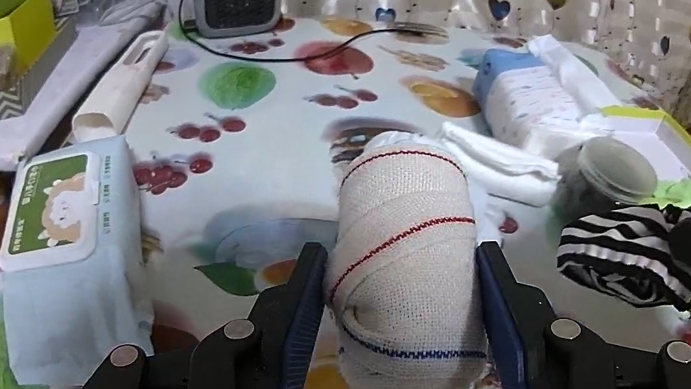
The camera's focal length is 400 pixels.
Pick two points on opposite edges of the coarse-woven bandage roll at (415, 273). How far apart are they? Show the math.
True size ≈ 4.1 cm
Endpoints: (324, 282), (475, 268)
Apparent size = √((475 − 324)² + (282 − 268)²) = 152 px
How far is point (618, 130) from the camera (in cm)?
42.8
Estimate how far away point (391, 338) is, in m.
0.088
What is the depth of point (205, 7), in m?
0.439
